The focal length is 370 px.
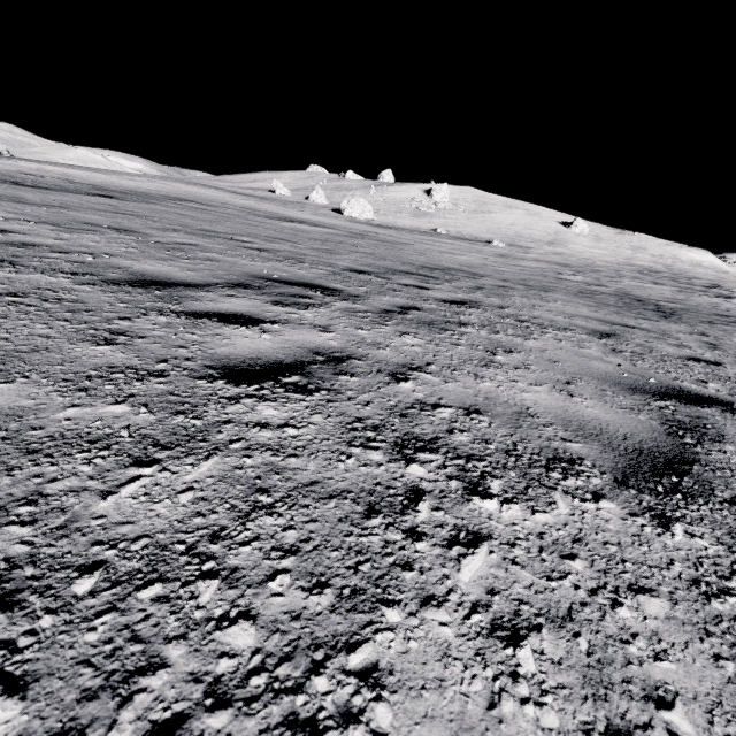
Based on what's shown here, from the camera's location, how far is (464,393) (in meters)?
2.36

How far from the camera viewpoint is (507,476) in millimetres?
1590

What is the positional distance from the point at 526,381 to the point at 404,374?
1008mm

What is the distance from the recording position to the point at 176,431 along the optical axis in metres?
1.47

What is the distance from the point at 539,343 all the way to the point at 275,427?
3413 mm

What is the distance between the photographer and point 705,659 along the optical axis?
3.18 feet

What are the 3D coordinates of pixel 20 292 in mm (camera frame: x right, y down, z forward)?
(-2494, -540, 2639)

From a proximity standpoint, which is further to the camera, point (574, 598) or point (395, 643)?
point (574, 598)

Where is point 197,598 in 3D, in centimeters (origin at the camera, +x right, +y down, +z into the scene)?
(-41, 56, 89)

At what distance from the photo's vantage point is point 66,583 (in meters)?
0.87

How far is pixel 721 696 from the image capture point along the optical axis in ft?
2.92

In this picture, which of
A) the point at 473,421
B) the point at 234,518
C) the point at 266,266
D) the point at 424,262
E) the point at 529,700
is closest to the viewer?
the point at 529,700

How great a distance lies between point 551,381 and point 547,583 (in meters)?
2.09

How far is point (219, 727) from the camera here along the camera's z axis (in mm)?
679

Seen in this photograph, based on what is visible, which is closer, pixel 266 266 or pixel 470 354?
pixel 470 354

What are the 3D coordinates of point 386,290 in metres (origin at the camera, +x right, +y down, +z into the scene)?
(0.29, -1.17, 5.53)

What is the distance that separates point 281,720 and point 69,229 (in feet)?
22.8

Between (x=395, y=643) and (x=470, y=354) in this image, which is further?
(x=470, y=354)

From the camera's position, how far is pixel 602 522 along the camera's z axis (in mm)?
1415

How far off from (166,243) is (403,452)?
592 centimetres

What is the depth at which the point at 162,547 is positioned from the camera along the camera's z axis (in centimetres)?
99

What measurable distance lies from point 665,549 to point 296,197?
61.2m

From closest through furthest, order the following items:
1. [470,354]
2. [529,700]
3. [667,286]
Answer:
[529,700]
[470,354]
[667,286]
